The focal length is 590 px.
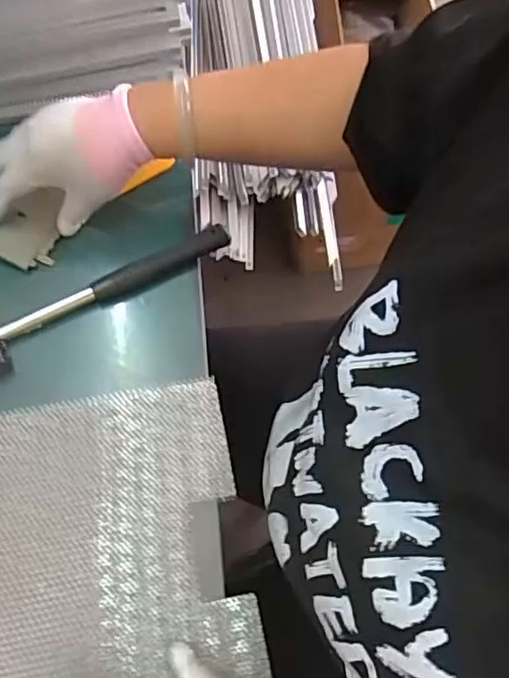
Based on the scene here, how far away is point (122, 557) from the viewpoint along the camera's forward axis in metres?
0.46

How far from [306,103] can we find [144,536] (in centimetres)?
36.6

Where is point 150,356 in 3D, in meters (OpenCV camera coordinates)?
(-0.094, 0.016, 0.535)

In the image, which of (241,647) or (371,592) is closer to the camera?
(371,592)

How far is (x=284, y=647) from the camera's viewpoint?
80.3cm

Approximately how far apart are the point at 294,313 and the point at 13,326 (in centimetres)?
39.1

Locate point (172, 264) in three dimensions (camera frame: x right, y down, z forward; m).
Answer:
(-0.075, -0.067, 0.545)

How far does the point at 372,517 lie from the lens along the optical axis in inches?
11.60

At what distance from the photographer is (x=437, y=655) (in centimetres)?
24.9

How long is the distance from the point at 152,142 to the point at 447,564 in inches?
14.88

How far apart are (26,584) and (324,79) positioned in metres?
0.45

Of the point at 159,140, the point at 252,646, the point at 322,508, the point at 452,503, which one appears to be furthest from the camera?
the point at 159,140

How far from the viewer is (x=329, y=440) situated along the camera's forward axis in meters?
0.33

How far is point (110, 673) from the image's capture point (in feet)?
1.39

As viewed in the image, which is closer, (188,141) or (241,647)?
(241,647)

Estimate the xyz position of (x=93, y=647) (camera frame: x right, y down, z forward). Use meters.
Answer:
(-0.120, 0.230, 0.431)

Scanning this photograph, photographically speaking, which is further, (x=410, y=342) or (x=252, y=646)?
(x=252, y=646)

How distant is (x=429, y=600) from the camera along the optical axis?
0.847 feet

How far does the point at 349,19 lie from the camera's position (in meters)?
1.21

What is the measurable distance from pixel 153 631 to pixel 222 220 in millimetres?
514

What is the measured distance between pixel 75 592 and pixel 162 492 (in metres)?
0.10

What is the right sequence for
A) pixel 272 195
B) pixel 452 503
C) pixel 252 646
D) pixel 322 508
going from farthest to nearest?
1. pixel 272 195
2. pixel 252 646
3. pixel 322 508
4. pixel 452 503

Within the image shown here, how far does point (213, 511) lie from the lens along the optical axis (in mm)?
471
